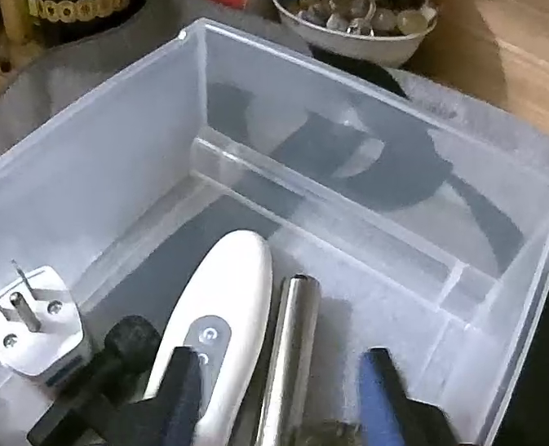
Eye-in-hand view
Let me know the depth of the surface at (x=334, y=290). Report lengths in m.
Roughly 0.207 meters.
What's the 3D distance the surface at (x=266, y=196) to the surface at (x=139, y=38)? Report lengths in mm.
roughly 143 millimeters
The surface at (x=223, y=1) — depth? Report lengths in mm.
306 millimeters or so.
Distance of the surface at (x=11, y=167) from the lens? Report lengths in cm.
Roughly 14.6 centimeters from the viewpoint.
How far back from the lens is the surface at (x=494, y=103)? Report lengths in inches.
Around 13.7 inches.
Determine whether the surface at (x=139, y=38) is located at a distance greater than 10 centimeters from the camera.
Yes
